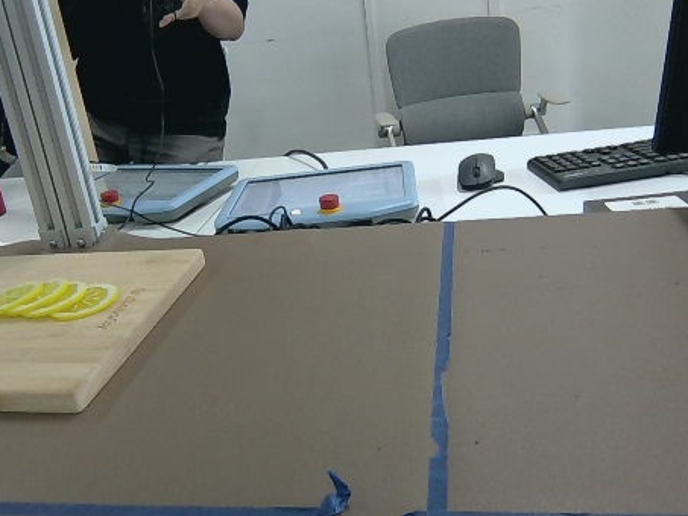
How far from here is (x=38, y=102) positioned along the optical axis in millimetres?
686

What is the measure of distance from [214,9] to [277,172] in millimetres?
608

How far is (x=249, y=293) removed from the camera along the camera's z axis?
23.99 inches

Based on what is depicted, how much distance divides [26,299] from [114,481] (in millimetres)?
245

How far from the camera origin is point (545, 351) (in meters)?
0.47

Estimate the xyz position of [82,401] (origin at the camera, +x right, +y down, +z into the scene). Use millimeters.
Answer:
(-175, 96, 470)

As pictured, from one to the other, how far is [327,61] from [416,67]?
406mm

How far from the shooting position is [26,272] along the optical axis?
66.8 centimetres

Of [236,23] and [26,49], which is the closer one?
[26,49]

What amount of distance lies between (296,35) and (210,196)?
1.49m

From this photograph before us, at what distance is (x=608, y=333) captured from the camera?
486 millimetres

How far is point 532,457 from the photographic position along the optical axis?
0.38m

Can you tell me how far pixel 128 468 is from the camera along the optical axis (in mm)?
412

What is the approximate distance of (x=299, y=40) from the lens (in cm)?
252.5

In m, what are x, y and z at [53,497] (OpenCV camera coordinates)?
(-0.164, 0.135, 0.396)

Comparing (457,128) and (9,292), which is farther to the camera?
(457,128)

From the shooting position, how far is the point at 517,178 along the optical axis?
3.688ft

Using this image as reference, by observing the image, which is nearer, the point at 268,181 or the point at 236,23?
the point at 268,181

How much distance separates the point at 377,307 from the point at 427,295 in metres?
0.04

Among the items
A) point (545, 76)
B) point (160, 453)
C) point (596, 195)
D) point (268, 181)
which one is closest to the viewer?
point (160, 453)

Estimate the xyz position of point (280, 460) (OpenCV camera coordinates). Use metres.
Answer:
(-0.036, 0.116, 0.403)

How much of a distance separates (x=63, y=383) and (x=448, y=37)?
2030mm

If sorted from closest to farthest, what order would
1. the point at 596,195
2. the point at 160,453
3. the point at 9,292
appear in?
the point at 160,453
the point at 9,292
the point at 596,195
